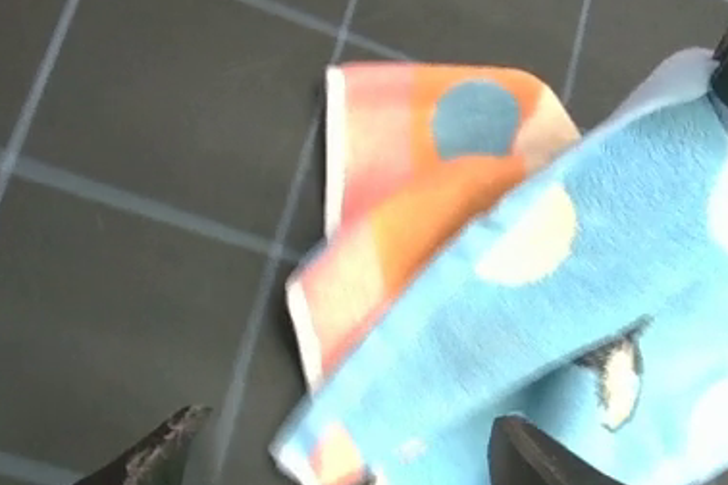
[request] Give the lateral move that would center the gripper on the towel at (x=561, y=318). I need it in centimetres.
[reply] right 7.6 cm
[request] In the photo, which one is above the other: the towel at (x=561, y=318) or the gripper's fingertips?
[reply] the towel at (x=561, y=318)
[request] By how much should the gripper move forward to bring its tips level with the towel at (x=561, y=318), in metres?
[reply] 0.106 m
